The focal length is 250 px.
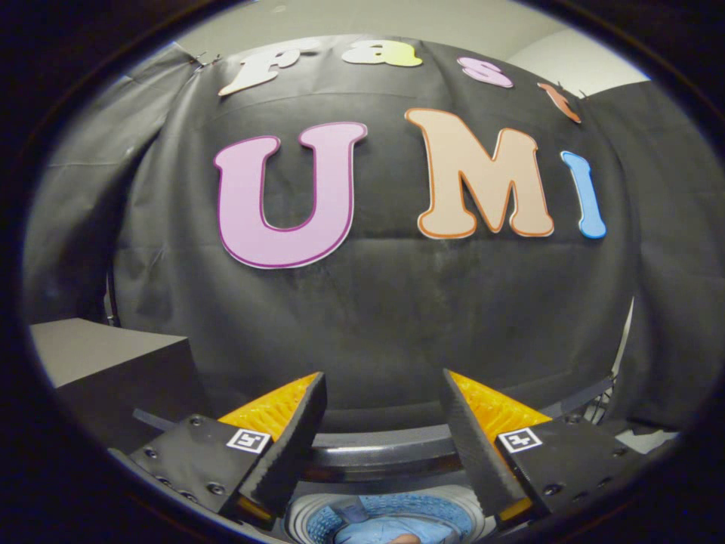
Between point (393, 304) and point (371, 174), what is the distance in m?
0.259

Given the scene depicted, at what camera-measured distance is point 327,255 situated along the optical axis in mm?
401

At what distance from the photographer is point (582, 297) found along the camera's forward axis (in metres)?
0.413

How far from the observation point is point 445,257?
0.404 meters

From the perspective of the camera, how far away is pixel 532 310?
0.408 meters

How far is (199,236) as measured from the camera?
0.398 meters

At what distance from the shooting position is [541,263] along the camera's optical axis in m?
0.408

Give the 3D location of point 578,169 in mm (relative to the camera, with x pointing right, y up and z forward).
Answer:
(572, 337, 418)

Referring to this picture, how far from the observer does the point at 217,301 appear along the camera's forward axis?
1.312 ft

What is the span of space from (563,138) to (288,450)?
86.3cm

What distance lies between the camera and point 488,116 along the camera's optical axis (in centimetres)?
40.9

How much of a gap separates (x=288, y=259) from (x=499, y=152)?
484mm

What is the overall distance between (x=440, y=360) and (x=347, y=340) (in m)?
0.173

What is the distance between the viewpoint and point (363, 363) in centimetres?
40.2

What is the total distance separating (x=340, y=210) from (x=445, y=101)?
15.42 inches

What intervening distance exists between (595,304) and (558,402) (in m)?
0.322

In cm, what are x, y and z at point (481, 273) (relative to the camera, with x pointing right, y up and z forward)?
(21.1, -0.2, 40.5)

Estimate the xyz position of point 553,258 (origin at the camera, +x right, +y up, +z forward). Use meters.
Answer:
(0.402, 0.038, 0.410)
